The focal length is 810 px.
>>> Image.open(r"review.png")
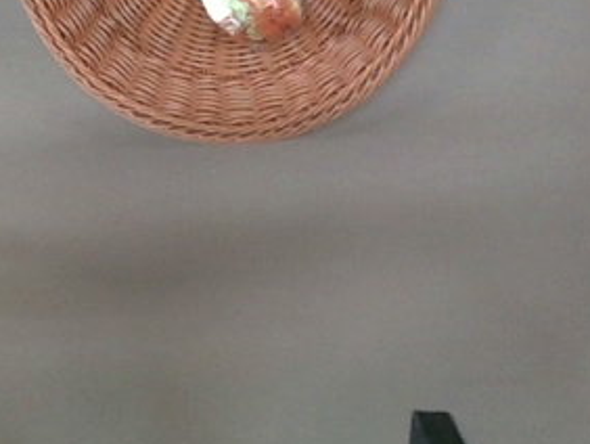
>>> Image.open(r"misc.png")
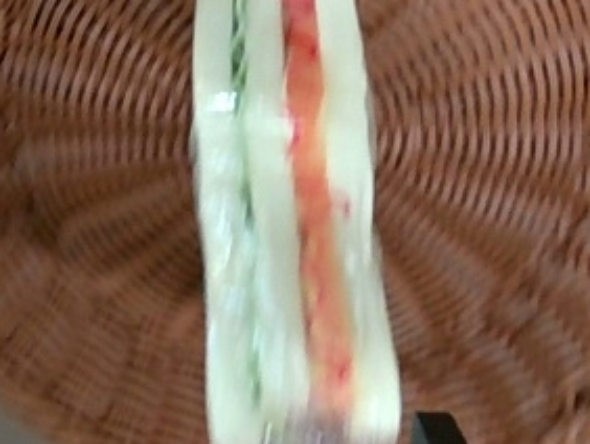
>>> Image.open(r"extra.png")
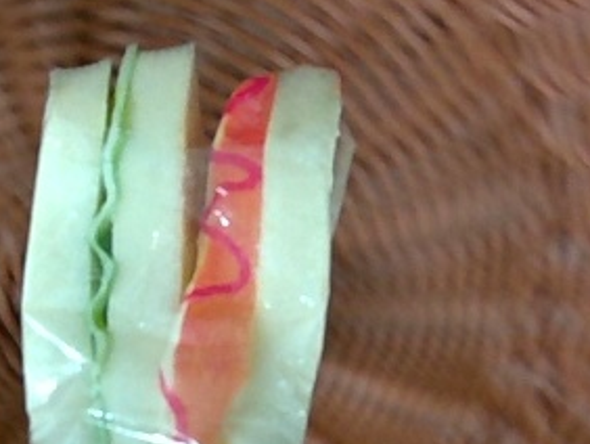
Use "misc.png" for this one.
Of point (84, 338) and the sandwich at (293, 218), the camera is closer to the sandwich at (293, 218).
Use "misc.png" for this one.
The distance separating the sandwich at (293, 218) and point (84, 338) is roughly 13.4 centimeters.
